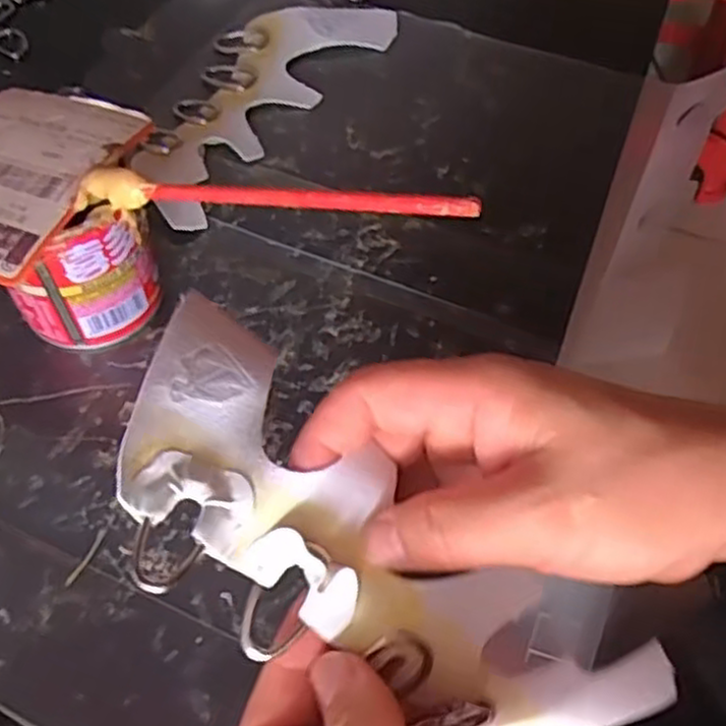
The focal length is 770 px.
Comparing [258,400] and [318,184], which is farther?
[318,184]

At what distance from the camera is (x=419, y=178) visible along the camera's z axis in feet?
1.35

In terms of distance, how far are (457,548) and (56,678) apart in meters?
0.15

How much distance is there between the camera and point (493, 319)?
354 mm

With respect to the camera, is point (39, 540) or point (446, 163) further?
point (446, 163)

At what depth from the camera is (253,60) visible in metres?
0.46

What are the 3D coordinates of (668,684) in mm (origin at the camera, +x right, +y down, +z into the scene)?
(93, 98, 235)

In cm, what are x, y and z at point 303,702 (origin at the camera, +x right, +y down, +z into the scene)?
(-1.6, 8.9, 20.2)

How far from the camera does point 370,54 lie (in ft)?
1.55

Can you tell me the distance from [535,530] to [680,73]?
181.5 cm

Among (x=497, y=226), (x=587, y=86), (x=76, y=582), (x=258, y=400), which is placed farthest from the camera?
(x=587, y=86)

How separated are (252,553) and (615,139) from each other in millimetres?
315

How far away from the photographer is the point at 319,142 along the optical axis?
1.394 feet

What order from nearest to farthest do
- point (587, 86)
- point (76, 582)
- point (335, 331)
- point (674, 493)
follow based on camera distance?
1. point (674, 493)
2. point (76, 582)
3. point (335, 331)
4. point (587, 86)

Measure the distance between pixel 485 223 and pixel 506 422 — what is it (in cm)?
20.7

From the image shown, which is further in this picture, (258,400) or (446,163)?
(446,163)

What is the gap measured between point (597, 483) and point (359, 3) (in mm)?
410

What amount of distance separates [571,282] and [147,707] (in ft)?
0.86

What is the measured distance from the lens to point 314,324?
351 mm

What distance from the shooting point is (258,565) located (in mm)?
209

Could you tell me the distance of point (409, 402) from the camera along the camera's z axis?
21.3cm

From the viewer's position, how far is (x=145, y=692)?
10.27 inches

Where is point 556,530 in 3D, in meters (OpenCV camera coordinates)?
(0.048, 0.041, 0.189)
